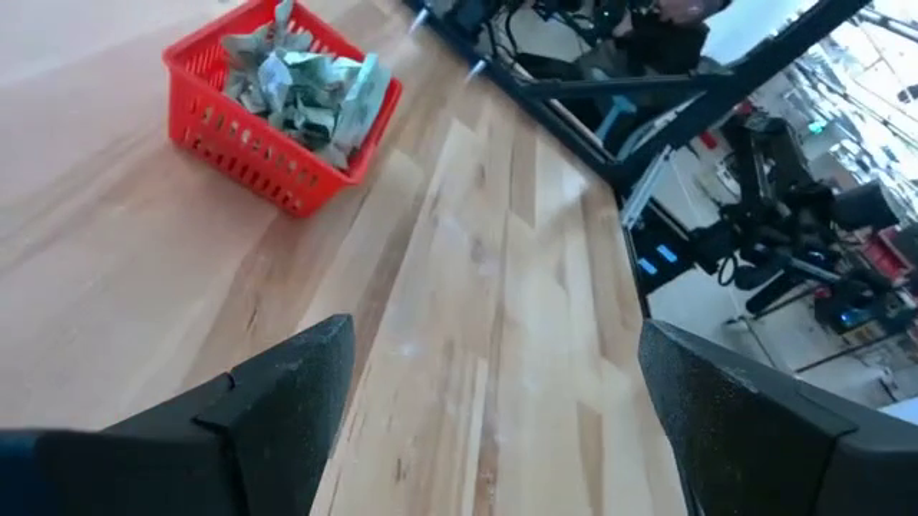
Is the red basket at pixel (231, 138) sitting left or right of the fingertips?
left
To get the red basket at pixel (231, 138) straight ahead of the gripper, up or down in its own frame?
up
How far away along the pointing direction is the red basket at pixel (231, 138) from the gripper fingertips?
~16.3 centimeters
